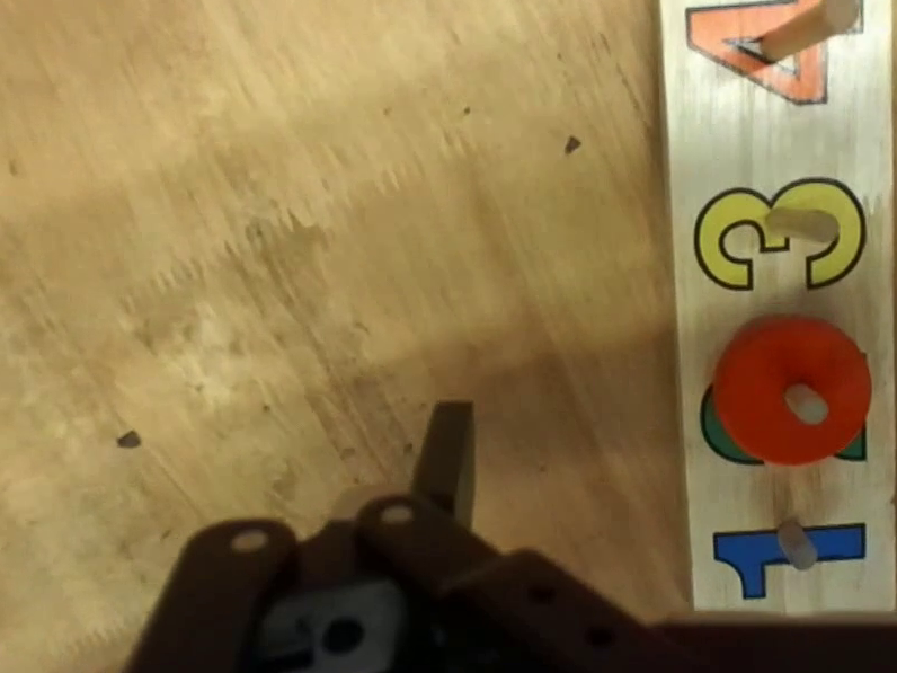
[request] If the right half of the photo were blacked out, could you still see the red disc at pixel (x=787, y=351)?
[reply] no
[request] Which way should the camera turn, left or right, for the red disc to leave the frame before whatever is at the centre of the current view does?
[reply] left
